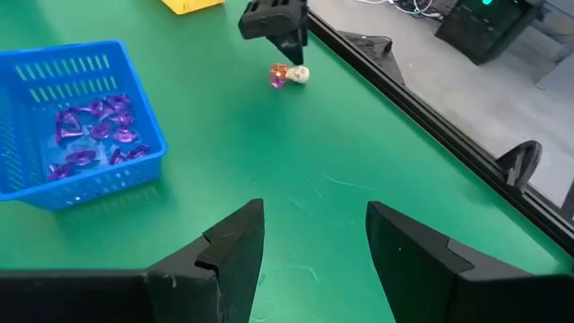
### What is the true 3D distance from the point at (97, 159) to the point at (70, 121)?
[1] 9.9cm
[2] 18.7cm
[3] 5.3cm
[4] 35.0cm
3

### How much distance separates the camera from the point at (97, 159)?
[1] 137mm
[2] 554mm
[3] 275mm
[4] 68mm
3

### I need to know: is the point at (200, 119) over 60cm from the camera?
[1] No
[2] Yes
1

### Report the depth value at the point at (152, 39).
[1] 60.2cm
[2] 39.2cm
2

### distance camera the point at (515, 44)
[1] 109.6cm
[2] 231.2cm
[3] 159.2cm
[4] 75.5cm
2

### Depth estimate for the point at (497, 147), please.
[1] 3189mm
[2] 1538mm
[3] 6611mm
2

